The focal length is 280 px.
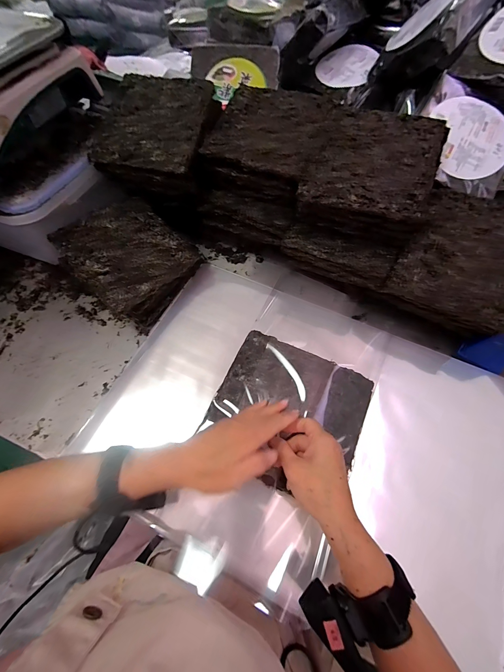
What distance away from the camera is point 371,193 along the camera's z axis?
0.407m

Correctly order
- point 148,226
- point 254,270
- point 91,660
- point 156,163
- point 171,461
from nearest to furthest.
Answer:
1. point 91,660
2. point 171,461
3. point 156,163
4. point 148,226
5. point 254,270

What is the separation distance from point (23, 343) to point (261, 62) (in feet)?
2.517

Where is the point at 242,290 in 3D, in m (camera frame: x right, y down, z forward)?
(-0.020, -0.092, 0.566)

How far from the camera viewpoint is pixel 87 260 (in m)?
0.484

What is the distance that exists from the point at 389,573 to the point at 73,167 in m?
0.708

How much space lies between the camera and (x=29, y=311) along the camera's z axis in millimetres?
528

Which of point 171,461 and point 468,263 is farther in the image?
point 468,263

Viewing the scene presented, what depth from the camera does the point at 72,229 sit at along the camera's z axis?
49.7cm

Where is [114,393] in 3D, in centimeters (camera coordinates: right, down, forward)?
(-22.5, 9.4, 45.7)

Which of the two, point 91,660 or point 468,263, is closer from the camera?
point 91,660

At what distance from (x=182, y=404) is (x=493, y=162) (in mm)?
697

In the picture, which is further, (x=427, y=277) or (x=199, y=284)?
(x=199, y=284)

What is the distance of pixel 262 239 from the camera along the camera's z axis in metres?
0.545

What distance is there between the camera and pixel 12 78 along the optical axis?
1.356ft

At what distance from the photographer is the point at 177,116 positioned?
489 mm

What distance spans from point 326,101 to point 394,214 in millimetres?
276

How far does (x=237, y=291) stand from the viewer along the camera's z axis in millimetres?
565

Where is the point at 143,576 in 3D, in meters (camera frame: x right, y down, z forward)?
(-0.104, 0.231, 0.269)

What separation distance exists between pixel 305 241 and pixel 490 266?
0.280 metres

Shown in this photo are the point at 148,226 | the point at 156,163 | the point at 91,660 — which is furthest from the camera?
the point at 148,226

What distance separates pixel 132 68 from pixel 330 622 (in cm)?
119.2

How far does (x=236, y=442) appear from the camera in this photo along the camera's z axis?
298 millimetres
